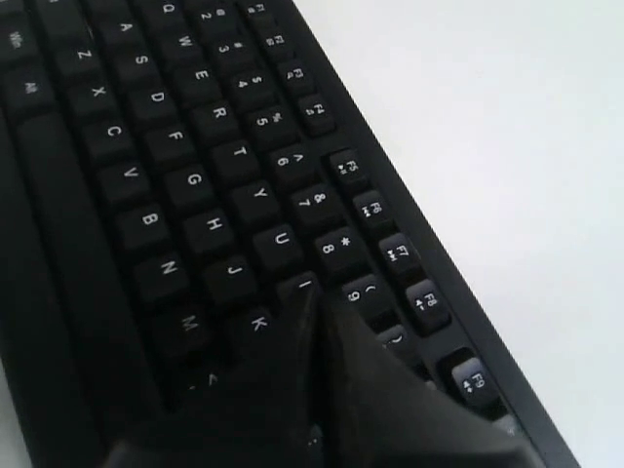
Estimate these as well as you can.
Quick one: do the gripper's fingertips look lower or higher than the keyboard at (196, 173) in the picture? In the picture, the gripper's fingertips appear lower than the keyboard at (196, 173).
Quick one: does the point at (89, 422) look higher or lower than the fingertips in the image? In the image, the point at (89, 422) appears lower than the fingertips.
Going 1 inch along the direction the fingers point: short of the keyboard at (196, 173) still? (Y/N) Y
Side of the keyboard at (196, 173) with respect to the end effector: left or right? I'm going with left.
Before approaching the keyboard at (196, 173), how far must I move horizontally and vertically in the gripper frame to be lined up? It's 4.2 cm to the left and 2.8 cm up.
